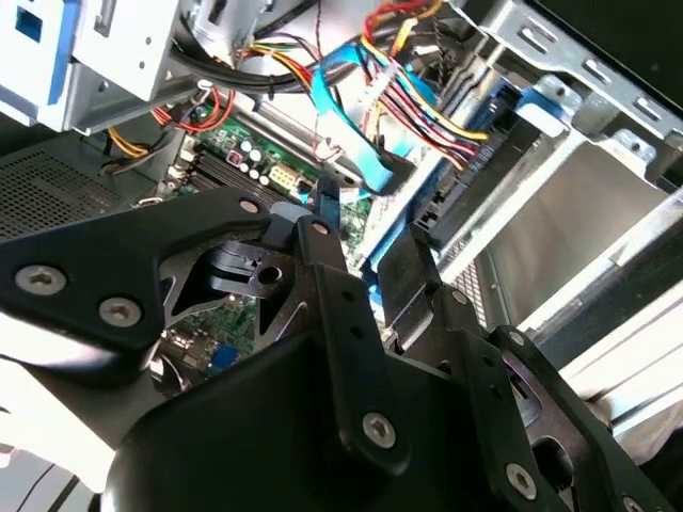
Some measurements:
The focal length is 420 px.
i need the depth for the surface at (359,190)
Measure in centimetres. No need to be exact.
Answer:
Looks like 28 centimetres.
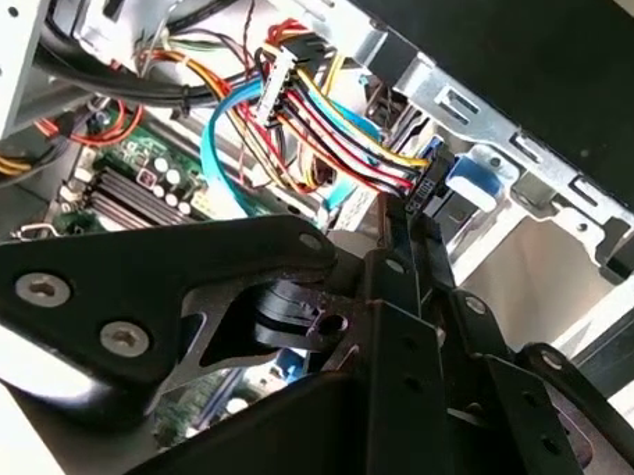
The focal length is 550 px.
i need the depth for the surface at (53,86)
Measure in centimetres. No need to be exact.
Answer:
Looks like 29 centimetres.
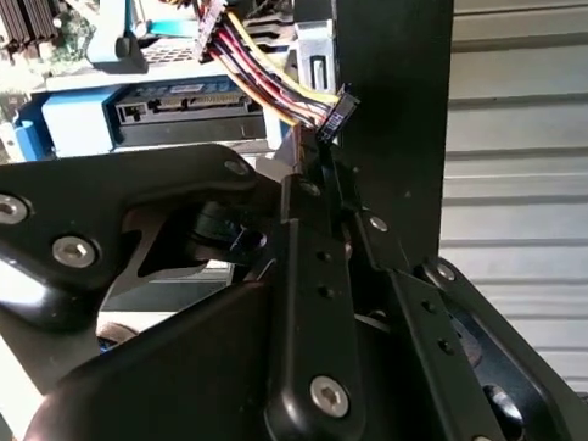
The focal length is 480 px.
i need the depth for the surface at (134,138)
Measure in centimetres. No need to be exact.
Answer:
Looks like 20 centimetres.
